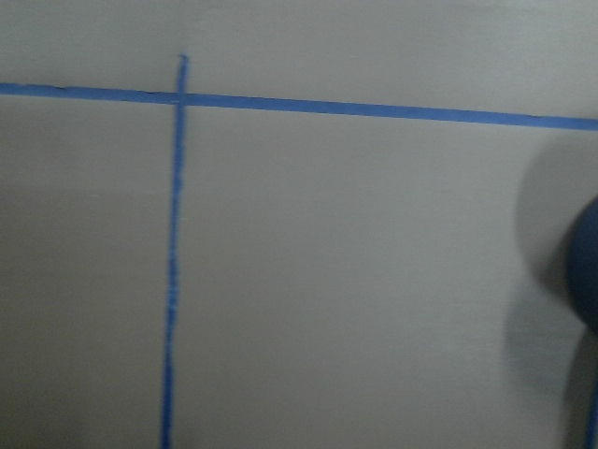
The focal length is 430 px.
(1) Need depth of the point at (331, 148) from the camera.
Solution: 37.6cm
(2) Looking at this photo, what's the depth of the point at (50, 247)?
Solution: 37.9cm
(3) dist the point at (50, 247) to the point at (445, 361)?
Solution: 36.7cm
(4) I need to know if the point at (31, 297) is closer than 19cm to the camera. Yes or no?
Solution: No
(5) How far is the point at (311, 411) from me, looking through this camera?
Solution: 40.2cm
(6) From where this photo was taken, how far away is the point at (445, 361)?
Solution: 40.0cm
(7) is the camera less than 20cm away from the point at (548, 272)
Yes or no?
Solution: No
(8) For this image, determine the depth of the point at (493, 101).
Solution: 37.6cm
